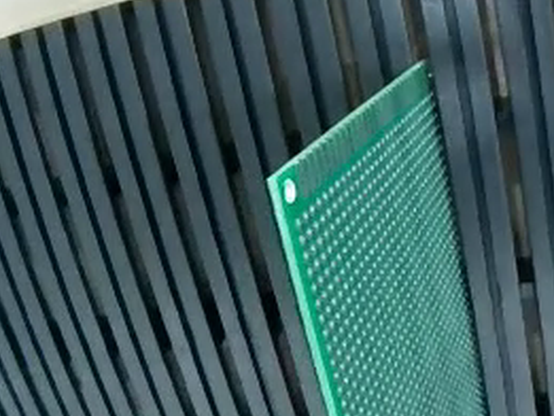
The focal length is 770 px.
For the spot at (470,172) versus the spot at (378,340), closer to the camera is the spot at (378,340).
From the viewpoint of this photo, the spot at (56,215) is 196mm away.
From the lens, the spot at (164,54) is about 174mm away.
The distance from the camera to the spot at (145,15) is 171mm.
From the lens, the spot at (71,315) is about 206mm away.
